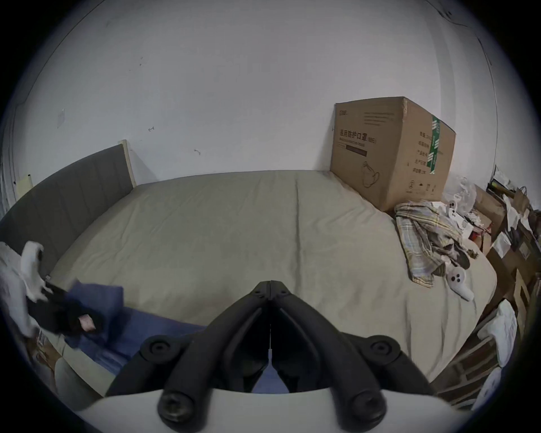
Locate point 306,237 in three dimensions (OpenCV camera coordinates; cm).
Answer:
(10.2, 5.8, 44.5)

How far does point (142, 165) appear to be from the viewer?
0.905 metres

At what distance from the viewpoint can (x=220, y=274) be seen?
33.3cm

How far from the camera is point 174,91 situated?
692mm

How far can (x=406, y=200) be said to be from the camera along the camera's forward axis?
1.847 feet

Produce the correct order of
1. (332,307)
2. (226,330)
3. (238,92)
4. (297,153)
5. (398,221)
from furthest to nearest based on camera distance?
1. (297,153)
2. (238,92)
3. (398,221)
4. (332,307)
5. (226,330)

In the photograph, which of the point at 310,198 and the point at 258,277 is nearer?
the point at 258,277

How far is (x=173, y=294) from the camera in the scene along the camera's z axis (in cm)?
27.5

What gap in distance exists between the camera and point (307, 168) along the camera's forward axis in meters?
1.077

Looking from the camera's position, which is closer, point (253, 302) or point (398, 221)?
point (253, 302)

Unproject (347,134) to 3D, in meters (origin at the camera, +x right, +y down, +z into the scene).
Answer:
(0.456, -0.492, 0.802)

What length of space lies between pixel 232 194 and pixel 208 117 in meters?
0.575

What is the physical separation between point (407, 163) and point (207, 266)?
2.624ft

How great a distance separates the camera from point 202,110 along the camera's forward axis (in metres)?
0.801

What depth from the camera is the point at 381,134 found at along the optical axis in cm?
52.7

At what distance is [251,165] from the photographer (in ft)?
3.371

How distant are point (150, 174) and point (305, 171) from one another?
1.129m

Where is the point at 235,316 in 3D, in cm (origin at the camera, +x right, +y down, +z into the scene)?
(-1.7, 4.7, 6.6)

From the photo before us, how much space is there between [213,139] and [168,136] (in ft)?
1.076

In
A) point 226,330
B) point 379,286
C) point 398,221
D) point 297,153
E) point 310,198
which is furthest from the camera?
point 297,153

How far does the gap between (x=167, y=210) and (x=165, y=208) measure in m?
0.019

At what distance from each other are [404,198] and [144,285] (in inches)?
38.61

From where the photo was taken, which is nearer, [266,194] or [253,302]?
[253,302]
